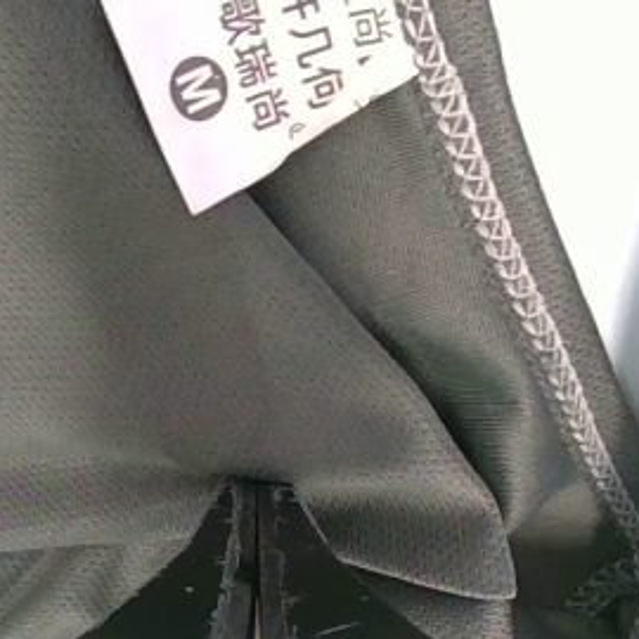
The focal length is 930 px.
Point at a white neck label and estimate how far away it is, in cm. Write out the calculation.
Location: (256, 86)
Edge pixels: (142, 106), (394, 3)
Span in pixels = √((394 - 142)² + (106 - 3)²) = 272 px
Actual span ≈ 3.0 cm
Distance = focal length · actual span / span in pixels = 930 · 3.0 / 272 = 10.3 cm
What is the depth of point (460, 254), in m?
0.121
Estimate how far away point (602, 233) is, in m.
0.121
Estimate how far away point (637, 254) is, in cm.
12.3
